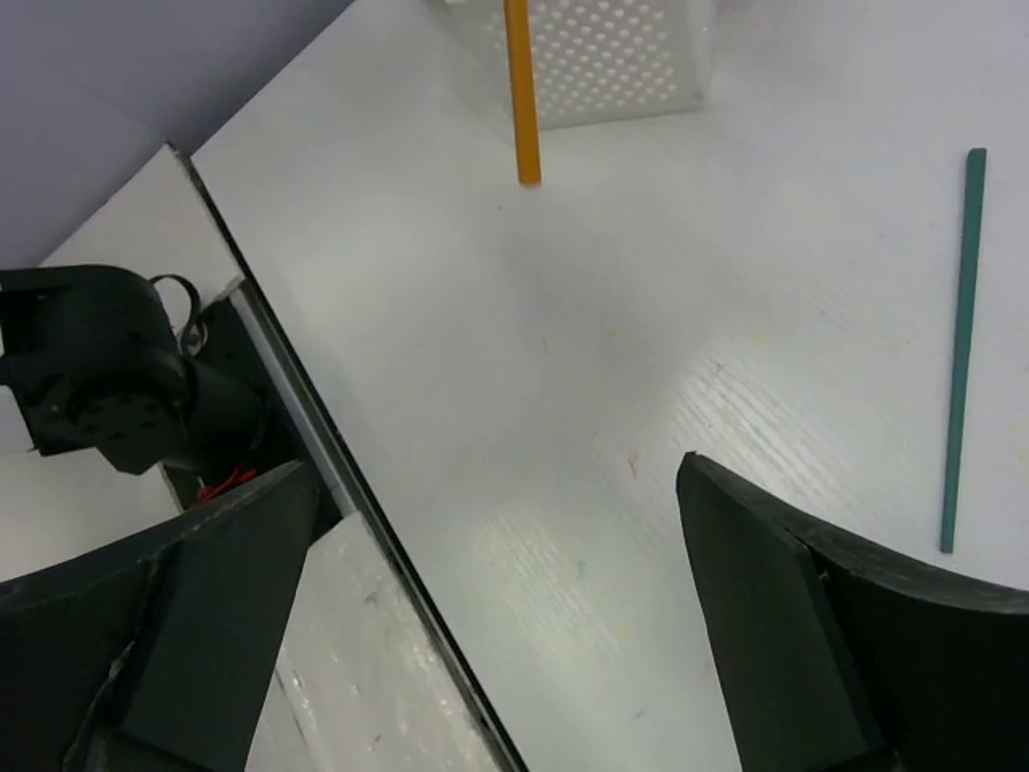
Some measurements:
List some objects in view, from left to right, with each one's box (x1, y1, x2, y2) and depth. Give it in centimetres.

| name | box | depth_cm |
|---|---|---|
| white perforated plastic basket | [447, 0, 712, 129] | 33.3 |
| green stick | [941, 148, 987, 553] | 29.2 |

